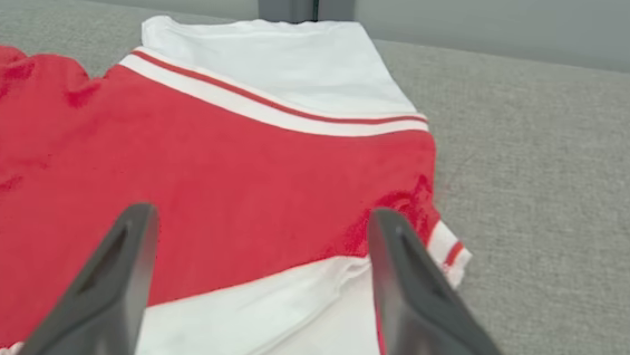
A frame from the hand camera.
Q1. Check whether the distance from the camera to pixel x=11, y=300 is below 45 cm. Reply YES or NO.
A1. YES

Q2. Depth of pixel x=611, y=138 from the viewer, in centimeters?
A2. 27.3 cm

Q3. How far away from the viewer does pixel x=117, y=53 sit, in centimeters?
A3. 30.3 cm

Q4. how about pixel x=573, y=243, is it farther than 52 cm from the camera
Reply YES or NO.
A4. NO

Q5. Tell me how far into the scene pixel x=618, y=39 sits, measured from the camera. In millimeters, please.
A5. 568 mm

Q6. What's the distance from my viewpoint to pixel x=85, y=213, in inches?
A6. 9.1 in

